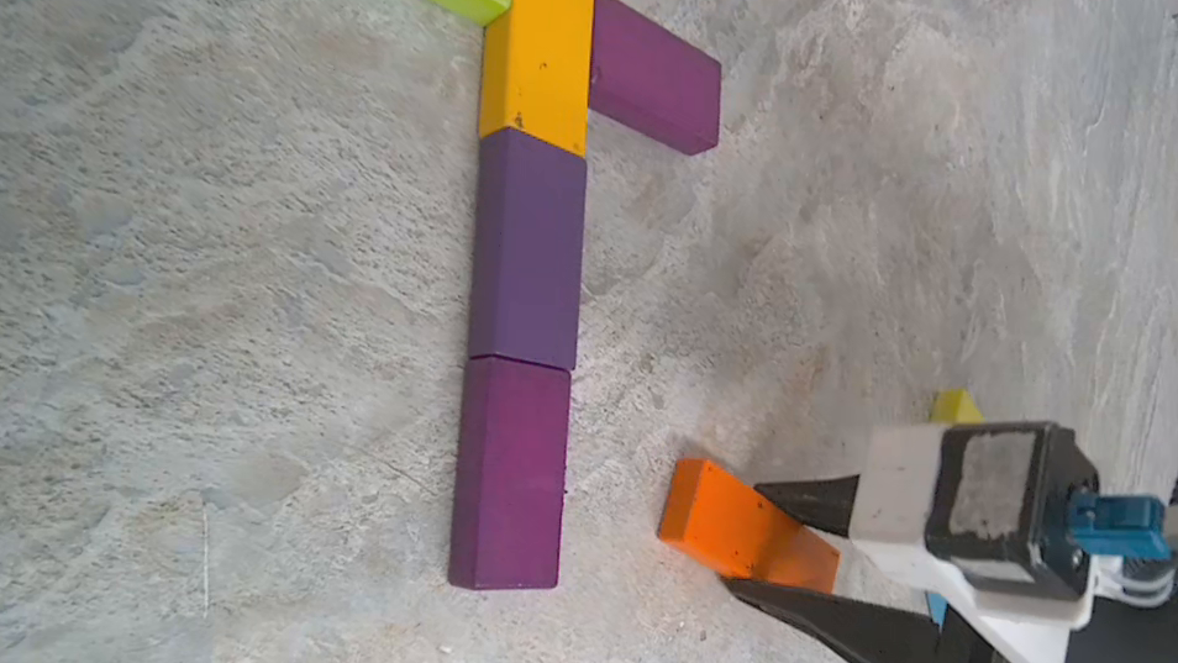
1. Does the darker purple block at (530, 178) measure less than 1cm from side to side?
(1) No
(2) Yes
(1)
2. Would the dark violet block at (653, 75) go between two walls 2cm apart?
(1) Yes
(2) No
(2)
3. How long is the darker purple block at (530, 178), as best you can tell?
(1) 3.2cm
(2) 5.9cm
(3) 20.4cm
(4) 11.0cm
(2)
